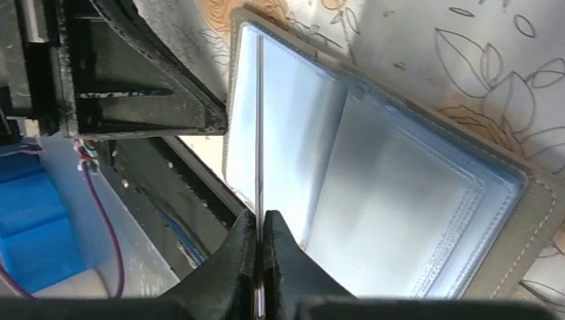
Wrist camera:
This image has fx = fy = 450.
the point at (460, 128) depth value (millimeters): 147
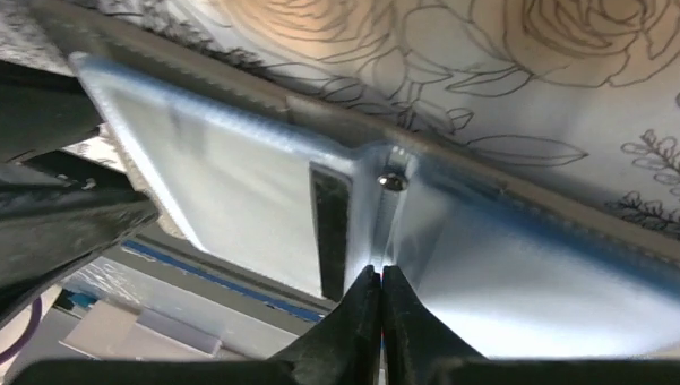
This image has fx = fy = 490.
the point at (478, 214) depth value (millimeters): 90
